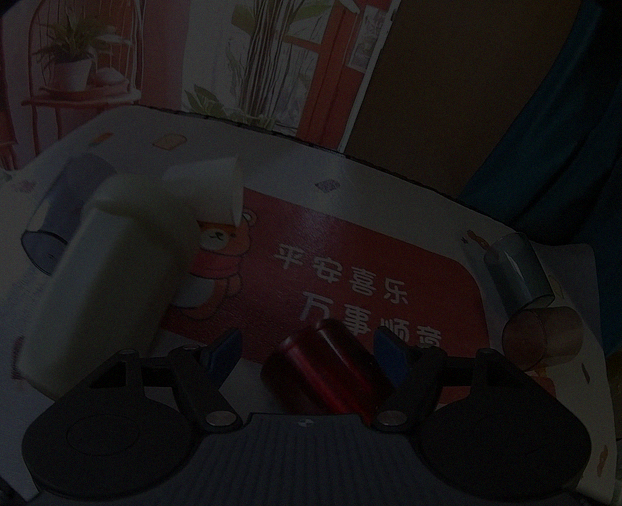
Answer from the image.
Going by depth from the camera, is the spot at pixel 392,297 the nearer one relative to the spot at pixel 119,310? Nope
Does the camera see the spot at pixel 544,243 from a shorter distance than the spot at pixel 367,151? Yep
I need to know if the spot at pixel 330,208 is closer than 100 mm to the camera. Nope
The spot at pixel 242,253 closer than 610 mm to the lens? Yep
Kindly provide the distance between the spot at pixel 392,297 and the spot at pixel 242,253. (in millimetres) 142 mm
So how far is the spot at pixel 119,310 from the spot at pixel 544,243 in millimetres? 640 mm
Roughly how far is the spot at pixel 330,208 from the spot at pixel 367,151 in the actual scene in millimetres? 351 mm
